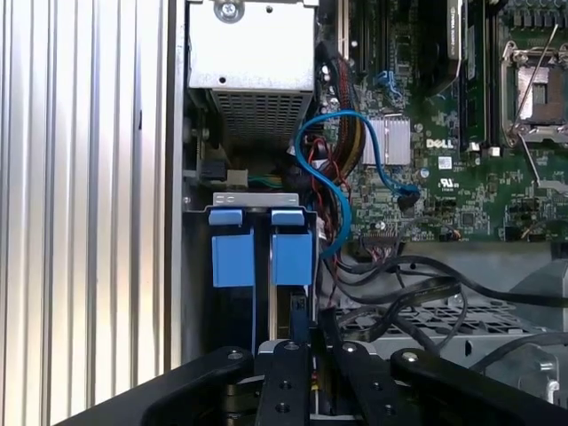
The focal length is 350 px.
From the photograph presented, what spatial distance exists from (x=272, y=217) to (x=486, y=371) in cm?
19.2

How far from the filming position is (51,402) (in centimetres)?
31.5

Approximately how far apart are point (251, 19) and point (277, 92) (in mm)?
38

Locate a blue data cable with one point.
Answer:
(343,209)

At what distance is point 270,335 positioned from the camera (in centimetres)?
18.7

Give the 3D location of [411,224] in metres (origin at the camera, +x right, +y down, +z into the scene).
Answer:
(0.119, 0.007, 0.327)

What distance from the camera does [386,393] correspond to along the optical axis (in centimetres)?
9.0

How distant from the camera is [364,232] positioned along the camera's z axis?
12.70 inches

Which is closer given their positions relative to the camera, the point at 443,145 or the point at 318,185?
the point at 318,185

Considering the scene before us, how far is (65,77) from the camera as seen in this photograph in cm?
32.5

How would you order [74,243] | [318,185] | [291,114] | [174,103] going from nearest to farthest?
[174,103]
[291,114]
[318,185]
[74,243]

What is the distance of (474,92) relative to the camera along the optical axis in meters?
0.314

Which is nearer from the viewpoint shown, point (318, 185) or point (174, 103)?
point (174, 103)

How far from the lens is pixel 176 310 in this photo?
0.168 meters

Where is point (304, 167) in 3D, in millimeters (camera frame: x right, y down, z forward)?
(13, -31, 219)

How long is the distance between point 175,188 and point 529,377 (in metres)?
0.226

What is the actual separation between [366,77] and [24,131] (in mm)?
320

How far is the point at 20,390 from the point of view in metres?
0.313

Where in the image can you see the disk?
(292,311)
